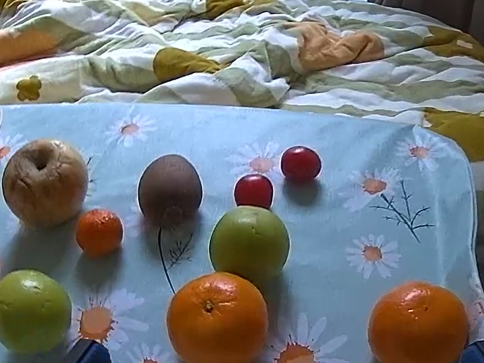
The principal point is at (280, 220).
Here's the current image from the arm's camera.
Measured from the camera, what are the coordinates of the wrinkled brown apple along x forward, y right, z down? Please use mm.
[265, -174, -37]
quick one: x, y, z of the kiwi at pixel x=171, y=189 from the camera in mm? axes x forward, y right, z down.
[290, -80, -28]
